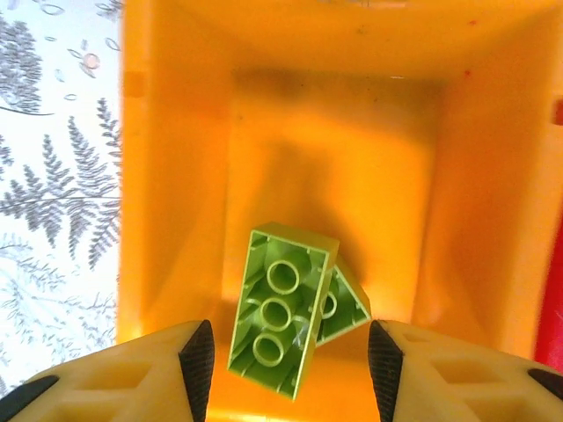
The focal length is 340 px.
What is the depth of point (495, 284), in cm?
9.6
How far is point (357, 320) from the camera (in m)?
0.15
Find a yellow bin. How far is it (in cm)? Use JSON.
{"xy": [388, 127], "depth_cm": 15.8}
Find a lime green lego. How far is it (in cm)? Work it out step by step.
Pixel: (290, 261)
Endpoints: (262, 383), (297, 230)
Span in the image = sqrt((297 - 262)^2 + (383 - 230)^2) = 157 px
Physical span: about 6.3 cm
Distance = focal length * physical span / span in the image = 340 * 6.3 / 157 = 13.6 cm
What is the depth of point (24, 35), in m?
0.17
